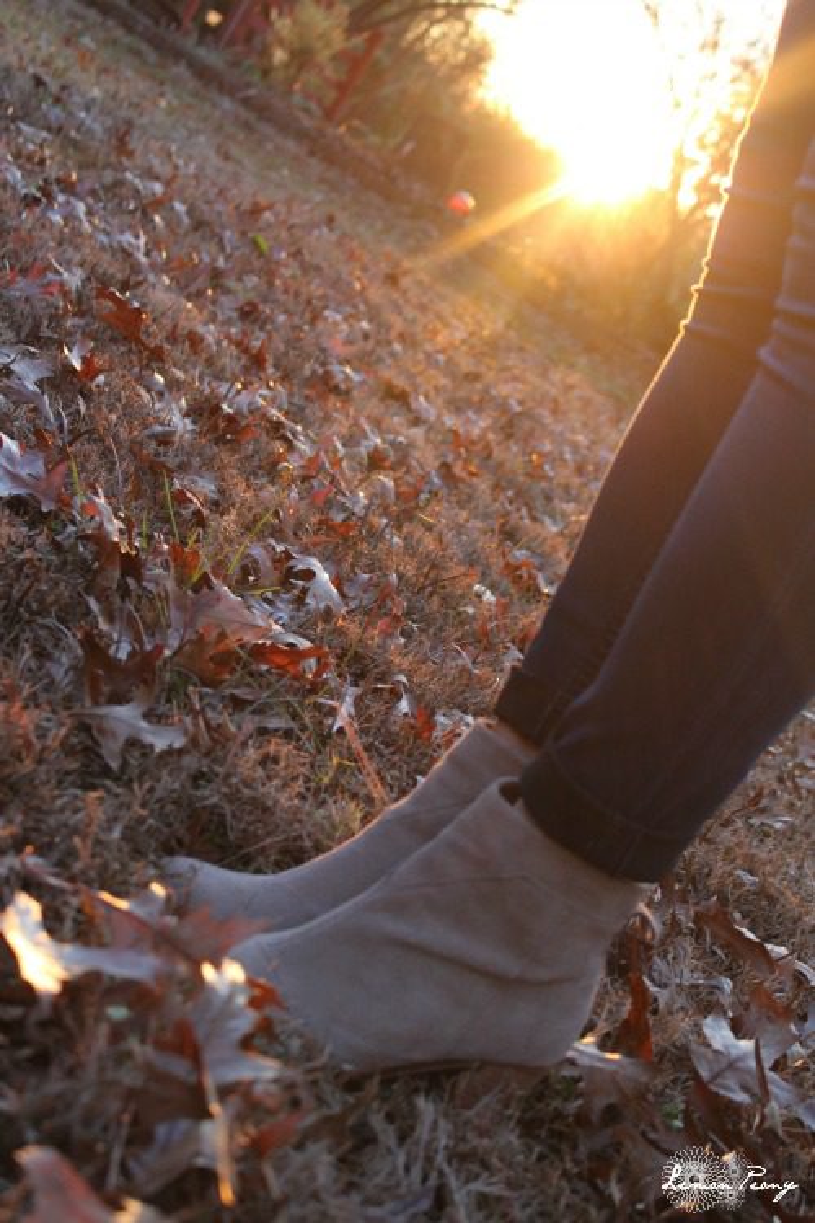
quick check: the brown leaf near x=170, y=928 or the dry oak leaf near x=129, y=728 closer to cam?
Looking at the brown leaf near x=170, y=928 and the dry oak leaf near x=129, y=728, what sits nearer the lens is the brown leaf.

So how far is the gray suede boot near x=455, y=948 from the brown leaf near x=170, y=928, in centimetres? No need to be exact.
The segment joining the gray suede boot near x=455, y=948 and the brown leaf near x=170, y=928 has a length of 18 cm.

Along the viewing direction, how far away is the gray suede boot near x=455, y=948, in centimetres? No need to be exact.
The distance from the camera to the gray suede boot near x=455, y=948 is 93 cm.

